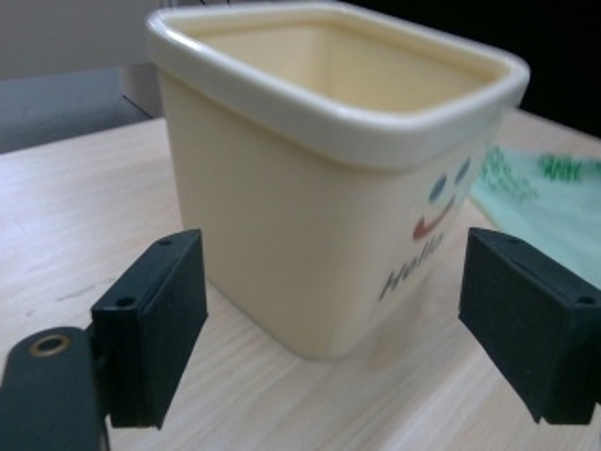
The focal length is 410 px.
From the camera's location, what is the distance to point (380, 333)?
0.817 feet

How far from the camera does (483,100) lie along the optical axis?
17.5cm

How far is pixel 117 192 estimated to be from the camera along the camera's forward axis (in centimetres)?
33.6

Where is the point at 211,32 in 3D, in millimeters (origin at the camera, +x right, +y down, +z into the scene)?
(-49, -105, 221)

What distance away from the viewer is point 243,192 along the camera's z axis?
19.9 cm

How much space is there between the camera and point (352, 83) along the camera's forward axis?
11.39 inches

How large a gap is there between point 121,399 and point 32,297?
218 millimetres

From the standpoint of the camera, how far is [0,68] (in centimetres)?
123.8

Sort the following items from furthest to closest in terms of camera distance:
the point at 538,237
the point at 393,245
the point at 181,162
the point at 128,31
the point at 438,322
the point at 128,31 → the point at 538,237 → the point at 438,322 → the point at 181,162 → the point at 393,245

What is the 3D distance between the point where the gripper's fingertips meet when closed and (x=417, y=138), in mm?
56

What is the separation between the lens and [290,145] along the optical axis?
159mm

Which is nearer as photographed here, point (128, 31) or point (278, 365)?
point (278, 365)

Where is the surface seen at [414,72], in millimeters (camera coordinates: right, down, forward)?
(76, -103, 272)

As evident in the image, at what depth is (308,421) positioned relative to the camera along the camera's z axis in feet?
0.66

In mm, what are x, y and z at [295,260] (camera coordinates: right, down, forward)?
(-2, 16, 192)

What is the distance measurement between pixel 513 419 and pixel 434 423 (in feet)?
0.15

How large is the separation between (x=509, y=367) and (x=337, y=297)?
0.12 metres

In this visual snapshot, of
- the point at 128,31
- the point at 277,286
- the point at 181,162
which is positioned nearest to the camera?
the point at 277,286

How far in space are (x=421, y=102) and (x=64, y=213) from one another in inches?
10.84

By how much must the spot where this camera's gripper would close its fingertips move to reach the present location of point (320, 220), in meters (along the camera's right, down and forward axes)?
(-0.002, -0.009, 0.056)

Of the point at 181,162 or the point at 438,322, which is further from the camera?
the point at 438,322

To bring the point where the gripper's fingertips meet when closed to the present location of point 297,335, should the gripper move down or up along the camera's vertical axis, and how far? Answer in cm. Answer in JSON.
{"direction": "down", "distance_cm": 5.3}

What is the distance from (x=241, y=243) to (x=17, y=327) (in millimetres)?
135

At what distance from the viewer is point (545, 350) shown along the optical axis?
0.233 ft

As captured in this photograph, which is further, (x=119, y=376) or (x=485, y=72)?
(x=485, y=72)

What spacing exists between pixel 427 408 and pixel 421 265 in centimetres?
8.2

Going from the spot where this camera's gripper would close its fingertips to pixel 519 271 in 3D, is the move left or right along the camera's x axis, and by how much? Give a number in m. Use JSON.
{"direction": "right", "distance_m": 0.032}
